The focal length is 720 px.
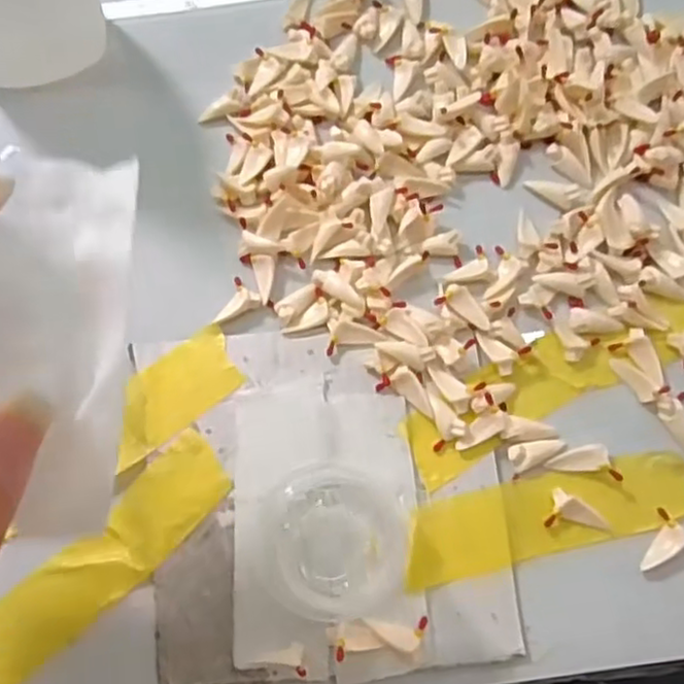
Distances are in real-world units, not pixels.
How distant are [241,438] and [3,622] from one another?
7.7 centimetres

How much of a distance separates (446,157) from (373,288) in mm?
49

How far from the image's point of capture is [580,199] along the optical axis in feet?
0.714

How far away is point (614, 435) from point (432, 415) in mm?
50

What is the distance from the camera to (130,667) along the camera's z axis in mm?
179

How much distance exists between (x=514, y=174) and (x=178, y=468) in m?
0.130

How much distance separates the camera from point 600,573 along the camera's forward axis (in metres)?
0.194

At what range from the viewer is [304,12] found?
0.749 ft

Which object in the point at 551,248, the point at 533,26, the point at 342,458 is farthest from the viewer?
the point at 533,26

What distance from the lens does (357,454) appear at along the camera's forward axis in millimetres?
189

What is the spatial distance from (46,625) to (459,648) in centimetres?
10.6

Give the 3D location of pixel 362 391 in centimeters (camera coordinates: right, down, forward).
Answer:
(0.5, 1.4, 19.7)

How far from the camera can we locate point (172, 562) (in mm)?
183

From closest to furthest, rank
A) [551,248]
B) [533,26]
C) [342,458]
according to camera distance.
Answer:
[342,458]
[551,248]
[533,26]

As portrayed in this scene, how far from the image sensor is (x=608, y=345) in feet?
0.683

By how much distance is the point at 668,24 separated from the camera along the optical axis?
23.1 centimetres

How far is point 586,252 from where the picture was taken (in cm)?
21.1

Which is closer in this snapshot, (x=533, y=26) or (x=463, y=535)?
(x=463, y=535)

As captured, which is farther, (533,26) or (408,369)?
(533,26)

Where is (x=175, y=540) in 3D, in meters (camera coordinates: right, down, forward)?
(-0.044, 0.052, 0.184)

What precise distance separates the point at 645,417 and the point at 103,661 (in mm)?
157

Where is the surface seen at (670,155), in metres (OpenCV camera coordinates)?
(0.093, -0.054, 0.215)
